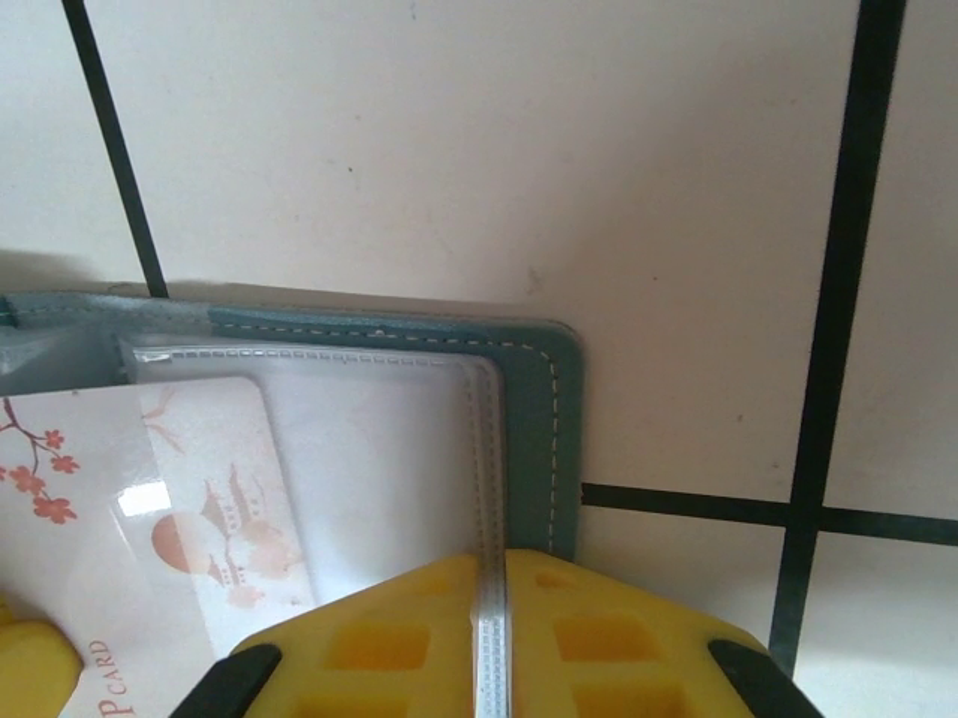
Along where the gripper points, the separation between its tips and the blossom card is 0.9 centimeters.
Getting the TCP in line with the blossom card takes 5.9 centimeters to the left and 0.2 centimeters up.
